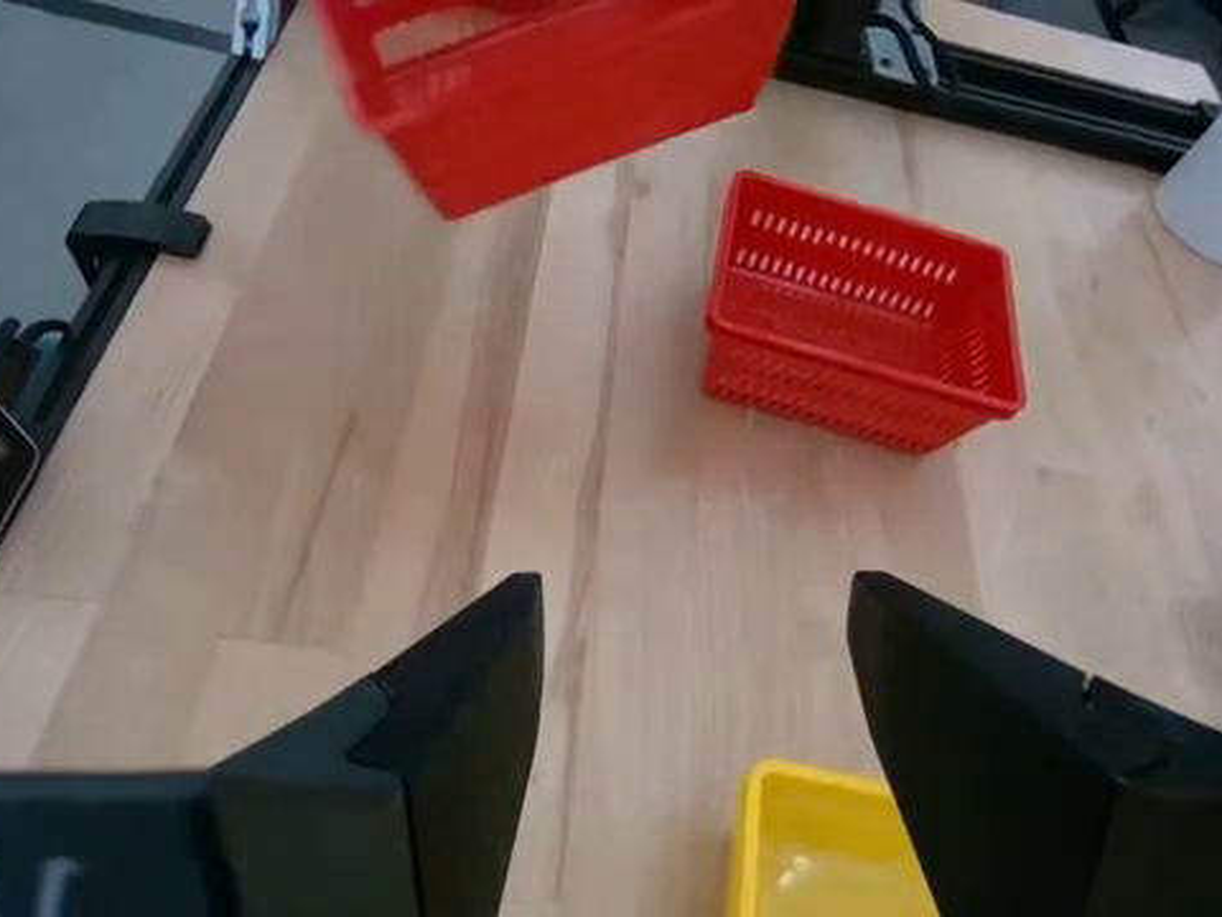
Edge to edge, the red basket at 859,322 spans 16.2 cm.
